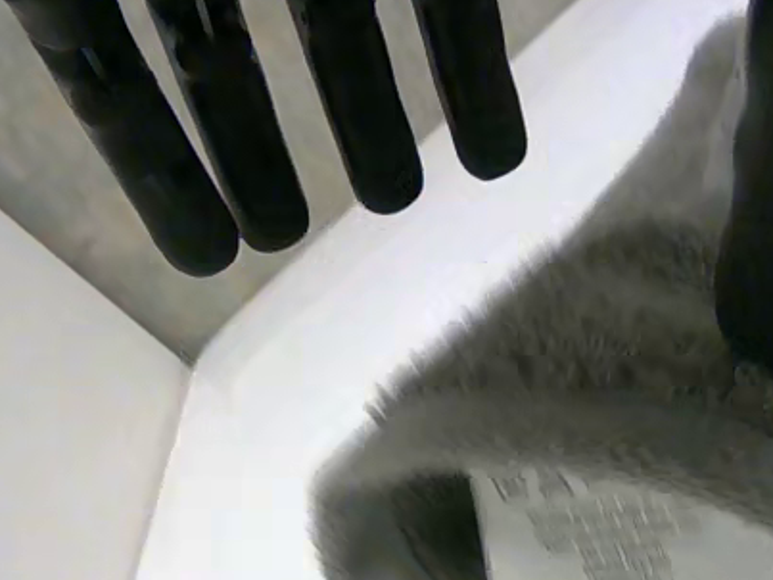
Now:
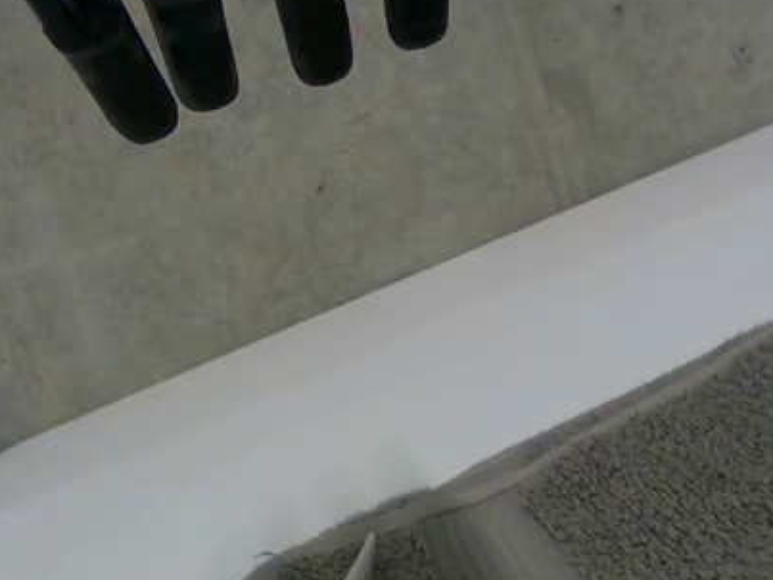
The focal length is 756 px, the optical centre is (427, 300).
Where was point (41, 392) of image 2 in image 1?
[225, 279]
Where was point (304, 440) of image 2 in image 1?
[464, 237]
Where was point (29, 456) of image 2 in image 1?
[238, 333]
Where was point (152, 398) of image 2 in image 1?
[318, 253]
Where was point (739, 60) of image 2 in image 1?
out of view
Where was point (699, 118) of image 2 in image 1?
out of view
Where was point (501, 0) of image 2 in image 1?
out of view
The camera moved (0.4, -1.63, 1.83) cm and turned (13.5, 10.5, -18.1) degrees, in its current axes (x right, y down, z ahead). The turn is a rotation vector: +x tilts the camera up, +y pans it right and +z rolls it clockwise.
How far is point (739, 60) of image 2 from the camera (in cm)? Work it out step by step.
Match in image 1: out of view, so can't triangulate
Estimated depth ≈ 71.4 cm
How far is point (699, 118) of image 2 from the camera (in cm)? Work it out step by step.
Match in image 1: out of view, so can't triangulate
Estimated depth ≈ 71.5 cm
